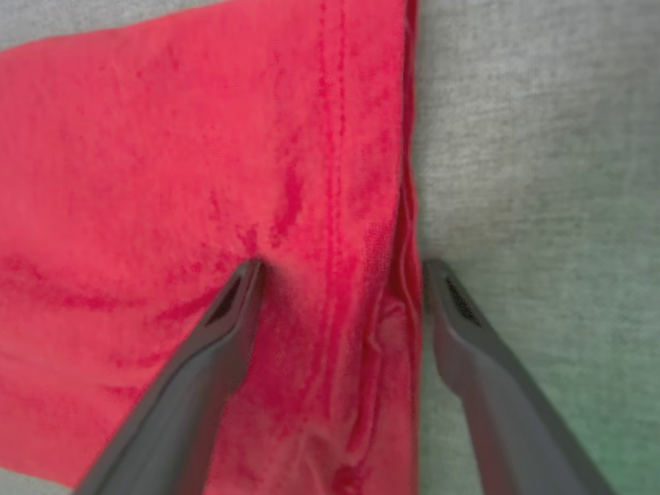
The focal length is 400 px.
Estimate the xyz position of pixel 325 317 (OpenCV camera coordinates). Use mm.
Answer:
(-1, 17, 97)

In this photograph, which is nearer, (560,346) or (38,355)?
(560,346)

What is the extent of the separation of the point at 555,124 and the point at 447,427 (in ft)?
0.24

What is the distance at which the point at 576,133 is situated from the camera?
7.6cm

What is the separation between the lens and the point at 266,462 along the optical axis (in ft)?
0.36

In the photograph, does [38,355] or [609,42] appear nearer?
[609,42]

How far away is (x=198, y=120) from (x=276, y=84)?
0.077 feet

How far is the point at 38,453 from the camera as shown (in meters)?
0.15

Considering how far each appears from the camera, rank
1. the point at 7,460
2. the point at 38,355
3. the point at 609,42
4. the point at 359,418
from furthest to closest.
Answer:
the point at 7,460, the point at 38,355, the point at 359,418, the point at 609,42

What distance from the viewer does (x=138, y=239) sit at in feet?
0.37

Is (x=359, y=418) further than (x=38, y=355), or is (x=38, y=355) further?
(x=38, y=355)

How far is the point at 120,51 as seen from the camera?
0.348ft

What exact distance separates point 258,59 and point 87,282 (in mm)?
87

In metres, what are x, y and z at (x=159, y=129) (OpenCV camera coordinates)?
(-0.046, -0.032, 0.107)

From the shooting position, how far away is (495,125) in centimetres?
8.0

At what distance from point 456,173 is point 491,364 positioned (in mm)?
39

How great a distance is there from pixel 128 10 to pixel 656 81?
0.13 m

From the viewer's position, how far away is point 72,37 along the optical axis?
11.4cm

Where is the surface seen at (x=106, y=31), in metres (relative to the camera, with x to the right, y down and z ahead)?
(-0.062, -0.060, 0.109)

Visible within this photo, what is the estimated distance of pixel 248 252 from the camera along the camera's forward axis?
0.10m

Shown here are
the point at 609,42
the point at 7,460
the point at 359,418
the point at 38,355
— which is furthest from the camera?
the point at 7,460

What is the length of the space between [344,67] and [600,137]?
0.176 ft

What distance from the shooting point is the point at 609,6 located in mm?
71
